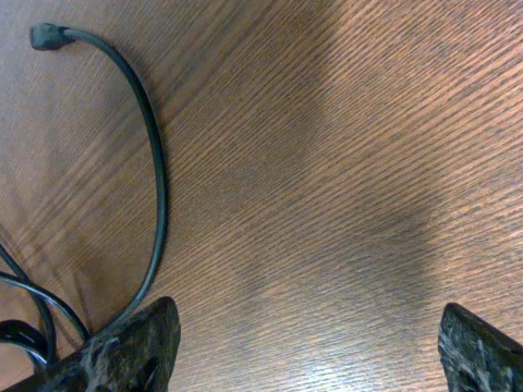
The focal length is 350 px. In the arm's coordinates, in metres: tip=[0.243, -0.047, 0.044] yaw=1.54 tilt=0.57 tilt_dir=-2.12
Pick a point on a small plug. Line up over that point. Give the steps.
Small plug: at (47, 38)
Spot straight below the gripper: (379, 261)
Error right in the picture ≈ -0.226 m
Error up in the picture ≈ 0.113 m
Picture right, in the arm's axes = (cos(yaw), sin(yaw)) = (cos(1.54), sin(1.54)) = (0.031, 1.000)
Picture up, in the arm's axes = (-sin(yaw), cos(yaw)) = (-1.000, 0.031)
Move = error right * picture right + error up * picture up = -0.226 * (0.031, 1.000) + 0.113 * (-1.000, 0.031) = (-0.120, -0.222) m
Target = tip + move = (0.243, -0.047) + (-0.120, -0.222) = (0.123, -0.269) m
Length of the move = sqrt((-0.120)^2 + (-0.222)^2) = 0.252 m
Lined up already (within 0.02 m)? 0.252 >= 0.02, so no
